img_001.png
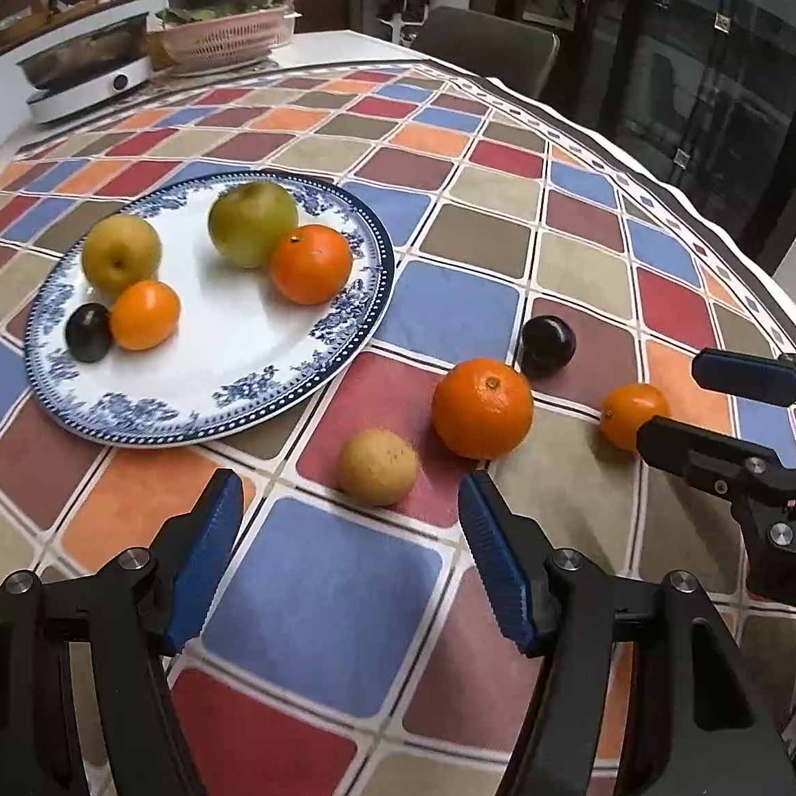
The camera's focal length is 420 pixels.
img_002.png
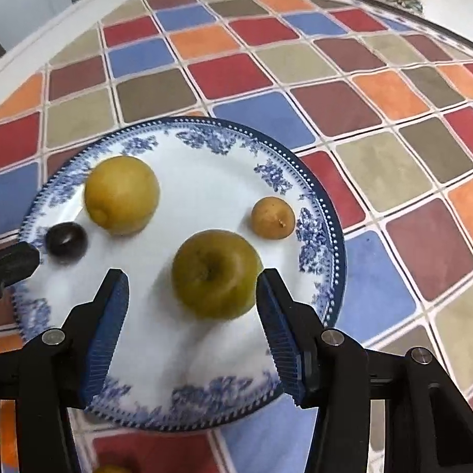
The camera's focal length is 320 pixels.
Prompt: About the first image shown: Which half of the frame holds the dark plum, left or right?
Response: right

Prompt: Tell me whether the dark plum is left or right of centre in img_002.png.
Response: left

